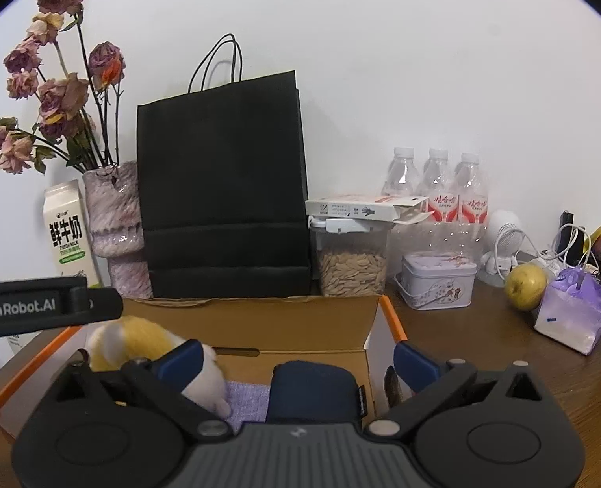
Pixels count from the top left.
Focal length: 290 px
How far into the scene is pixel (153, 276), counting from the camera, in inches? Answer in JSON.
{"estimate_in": 16.7}
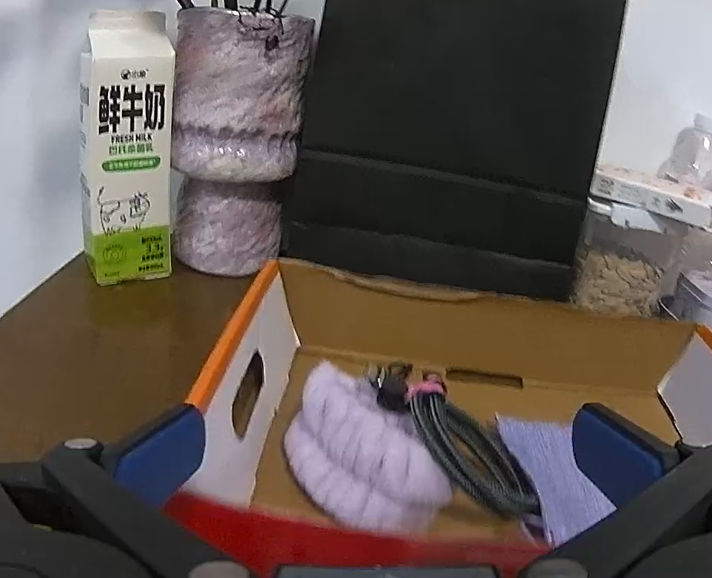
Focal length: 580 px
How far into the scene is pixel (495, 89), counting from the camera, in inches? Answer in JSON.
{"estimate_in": 17.4}
